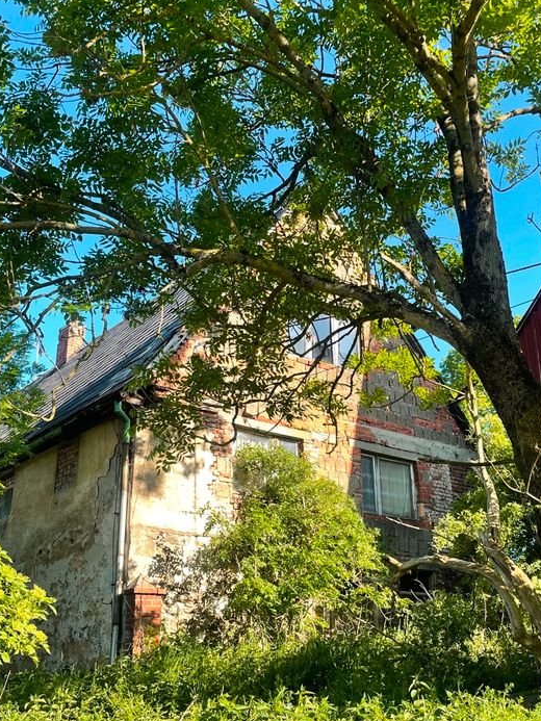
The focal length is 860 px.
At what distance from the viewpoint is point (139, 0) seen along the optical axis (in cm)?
825

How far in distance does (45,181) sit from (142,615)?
19.4 ft

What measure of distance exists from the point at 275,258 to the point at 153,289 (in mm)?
1603

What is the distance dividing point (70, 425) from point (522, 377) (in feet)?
27.1

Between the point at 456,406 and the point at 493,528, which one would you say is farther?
the point at 456,406

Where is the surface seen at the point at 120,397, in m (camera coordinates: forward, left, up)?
(12.41, 2.15, -0.54)

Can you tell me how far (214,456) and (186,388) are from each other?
382 centimetres

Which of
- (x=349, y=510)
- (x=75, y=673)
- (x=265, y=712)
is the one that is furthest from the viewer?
(x=349, y=510)

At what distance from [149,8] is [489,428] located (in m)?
9.95

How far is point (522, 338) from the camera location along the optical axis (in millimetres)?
20741

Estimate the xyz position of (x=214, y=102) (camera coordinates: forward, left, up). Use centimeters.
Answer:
(876, 57, 263)

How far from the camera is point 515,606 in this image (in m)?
8.54

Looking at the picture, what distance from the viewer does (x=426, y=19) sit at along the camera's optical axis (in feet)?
23.1

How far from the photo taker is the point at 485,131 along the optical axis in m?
9.33

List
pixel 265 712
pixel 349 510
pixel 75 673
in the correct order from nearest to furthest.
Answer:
pixel 265 712
pixel 75 673
pixel 349 510

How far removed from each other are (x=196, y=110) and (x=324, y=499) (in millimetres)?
6555

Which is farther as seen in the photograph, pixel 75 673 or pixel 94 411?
pixel 94 411

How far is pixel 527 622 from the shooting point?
9.26 metres

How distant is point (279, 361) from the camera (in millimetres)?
9890

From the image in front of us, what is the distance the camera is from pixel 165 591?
39.6 feet

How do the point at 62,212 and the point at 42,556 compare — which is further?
the point at 42,556

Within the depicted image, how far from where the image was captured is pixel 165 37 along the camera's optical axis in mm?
8130

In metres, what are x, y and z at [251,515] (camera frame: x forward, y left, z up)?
(12.28, 0.27, -2.21)
